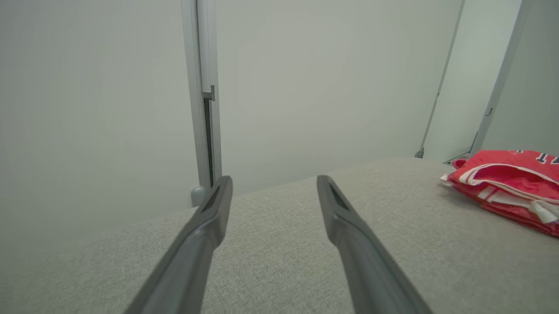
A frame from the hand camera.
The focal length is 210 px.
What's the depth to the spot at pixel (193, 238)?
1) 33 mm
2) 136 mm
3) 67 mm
3
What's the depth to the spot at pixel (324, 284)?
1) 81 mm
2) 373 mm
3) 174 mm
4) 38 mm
3
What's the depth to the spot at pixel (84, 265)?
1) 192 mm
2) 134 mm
1
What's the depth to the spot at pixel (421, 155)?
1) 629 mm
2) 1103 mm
2
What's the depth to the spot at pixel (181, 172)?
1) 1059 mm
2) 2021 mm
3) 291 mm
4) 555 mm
4
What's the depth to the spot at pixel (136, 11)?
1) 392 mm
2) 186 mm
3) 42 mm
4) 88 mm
1
